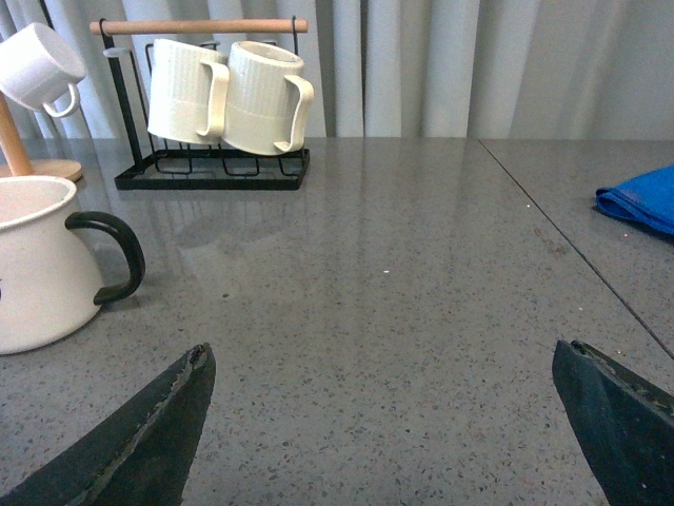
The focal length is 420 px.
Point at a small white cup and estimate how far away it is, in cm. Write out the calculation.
Pixel: (191, 74)
Endpoints: (184, 141), (192, 45)
Span in the image = √((192 - 184)² + (141 - 45)²) = 96 px
Physical span ≈ 9.6 cm
Depth = focal length × physical span / span in the image = 420 × 9.6 / 96 = 42.0 cm
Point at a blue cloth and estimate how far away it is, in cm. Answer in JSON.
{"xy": [642, 199], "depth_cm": 39.8}
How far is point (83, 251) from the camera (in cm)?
26.9
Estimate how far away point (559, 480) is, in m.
0.19
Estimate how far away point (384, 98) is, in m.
0.69
